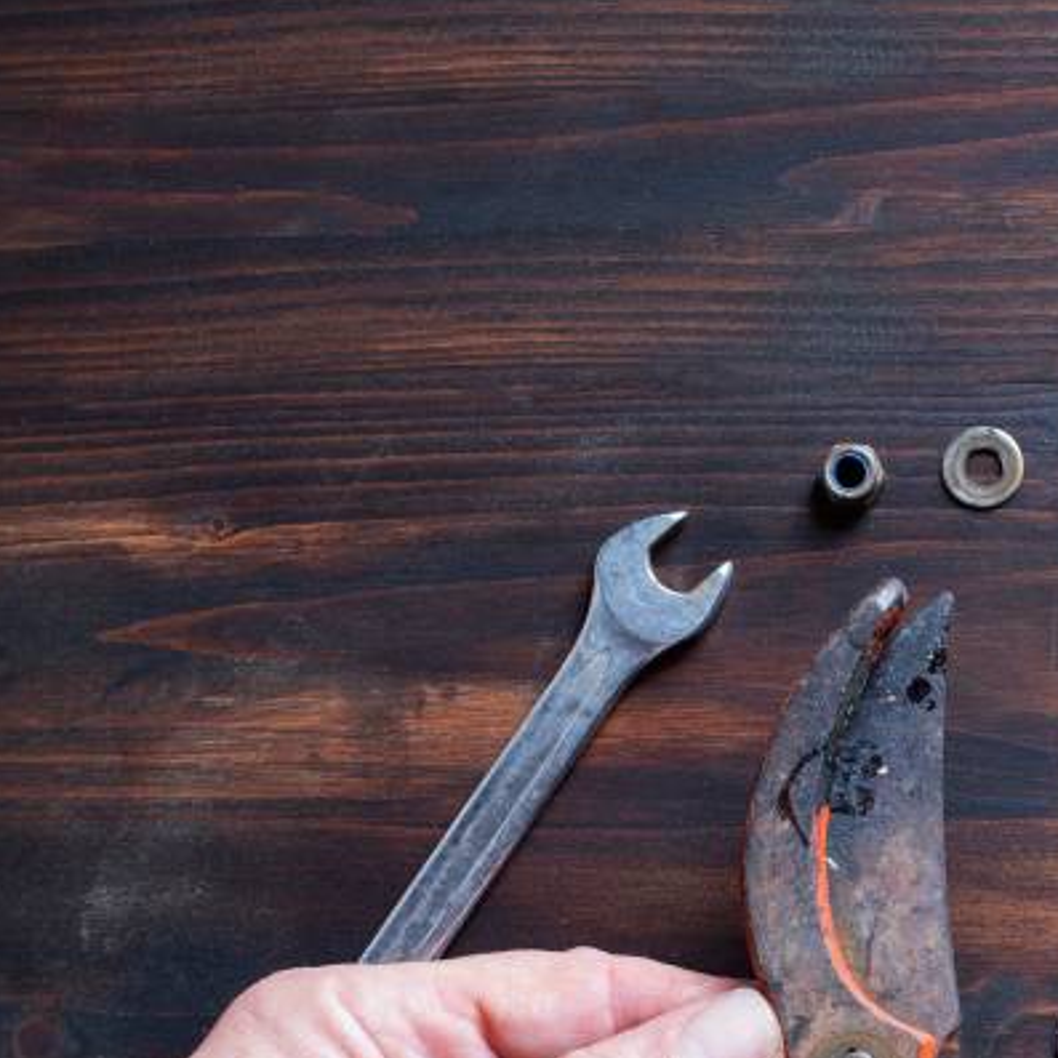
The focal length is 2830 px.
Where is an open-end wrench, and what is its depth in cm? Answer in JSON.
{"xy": [550, 736], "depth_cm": 44.5}
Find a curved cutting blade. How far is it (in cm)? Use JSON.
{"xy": [862, 888], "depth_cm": 40.3}
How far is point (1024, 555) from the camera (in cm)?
45.1
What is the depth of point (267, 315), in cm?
45.9
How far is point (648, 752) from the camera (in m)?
0.451
